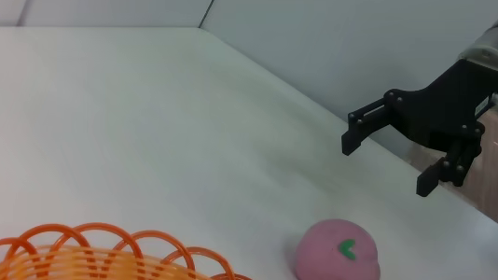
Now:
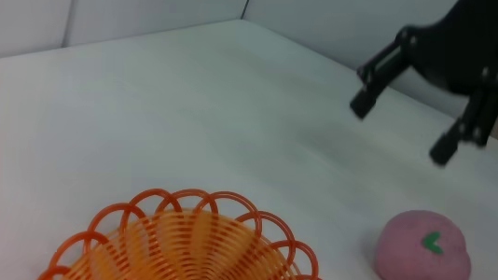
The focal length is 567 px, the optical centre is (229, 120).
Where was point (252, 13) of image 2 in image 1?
[211, 24]
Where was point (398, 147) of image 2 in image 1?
[331, 166]
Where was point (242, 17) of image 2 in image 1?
[200, 26]
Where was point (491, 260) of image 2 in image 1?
[400, 278]
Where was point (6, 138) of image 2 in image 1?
out of view
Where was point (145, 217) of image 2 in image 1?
moved
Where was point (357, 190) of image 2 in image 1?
[287, 199]
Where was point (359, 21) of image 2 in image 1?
[310, 45]
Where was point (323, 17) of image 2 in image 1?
[277, 37]
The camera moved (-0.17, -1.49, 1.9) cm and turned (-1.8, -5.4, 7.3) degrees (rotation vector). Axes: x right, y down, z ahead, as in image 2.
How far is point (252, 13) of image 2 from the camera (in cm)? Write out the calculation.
Match in image 1: (211, 24)
Lens distortion: small
Corrected for the turn = (211, 24) rotated by (1.8, 5.4, -7.3) degrees = (251, 5)
Disparity in y = 5 - 13 = -8 px, too small to triangulate
Depth ~ 85.7 cm
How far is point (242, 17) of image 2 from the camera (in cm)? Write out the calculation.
Match in image 1: (200, 26)
Lens distortion: small
Corrected for the turn = (200, 26) rotated by (1.8, 5.4, -7.3) degrees = (240, 9)
Disparity in y = 9 - 17 = -8 px, too small to triangulate
Depth ~ 86.0 cm
